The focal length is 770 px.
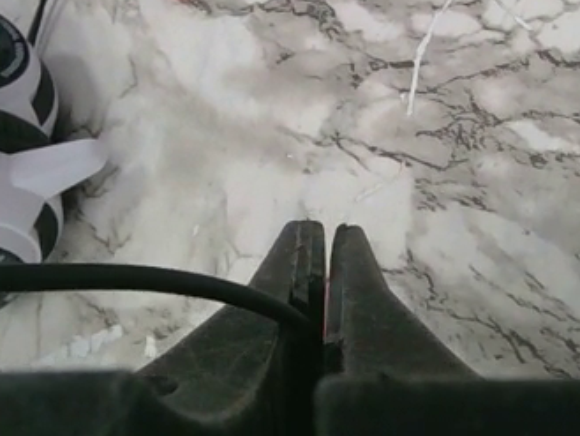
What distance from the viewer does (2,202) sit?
278 millimetres

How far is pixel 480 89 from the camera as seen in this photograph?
0.672ft

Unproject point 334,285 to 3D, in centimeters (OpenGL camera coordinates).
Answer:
(0.6, -0.9, -11.0)

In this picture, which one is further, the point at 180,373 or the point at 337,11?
the point at 337,11

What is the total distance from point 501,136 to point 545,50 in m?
0.026

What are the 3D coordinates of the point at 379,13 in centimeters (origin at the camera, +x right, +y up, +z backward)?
(2.8, 6.4, -23.5)

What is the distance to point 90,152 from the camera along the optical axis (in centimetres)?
29.1

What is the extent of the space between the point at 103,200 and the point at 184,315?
0.073m

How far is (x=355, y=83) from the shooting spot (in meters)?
0.236

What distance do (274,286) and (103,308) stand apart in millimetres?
205

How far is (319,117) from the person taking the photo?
9.59 inches

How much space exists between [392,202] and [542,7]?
68 millimetres

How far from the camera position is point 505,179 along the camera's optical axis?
195 mm

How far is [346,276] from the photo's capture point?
0.113 m

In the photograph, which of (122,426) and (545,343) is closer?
(122,426)

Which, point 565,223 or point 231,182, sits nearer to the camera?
point 565,223

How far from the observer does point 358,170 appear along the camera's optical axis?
0.749ft

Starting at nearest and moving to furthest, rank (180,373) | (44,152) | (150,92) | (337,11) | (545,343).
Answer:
(180,373) < (545,343) < (337,11) < (44,152) < (150,92)

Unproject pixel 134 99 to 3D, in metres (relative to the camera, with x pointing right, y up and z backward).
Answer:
(-0.063, 0.049, -0.316)

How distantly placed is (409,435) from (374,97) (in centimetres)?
20.3

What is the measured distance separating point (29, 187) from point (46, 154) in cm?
1.3

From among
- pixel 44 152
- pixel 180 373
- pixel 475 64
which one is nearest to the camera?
pixel 180 373

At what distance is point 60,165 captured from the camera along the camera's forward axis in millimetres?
288
